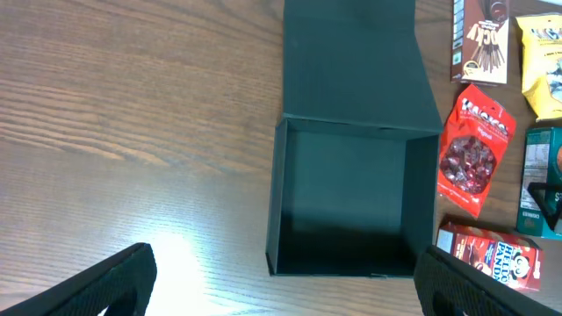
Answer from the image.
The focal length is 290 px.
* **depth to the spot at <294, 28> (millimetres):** 404
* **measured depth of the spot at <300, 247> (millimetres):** 402
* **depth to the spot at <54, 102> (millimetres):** 368
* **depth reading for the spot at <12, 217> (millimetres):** 361
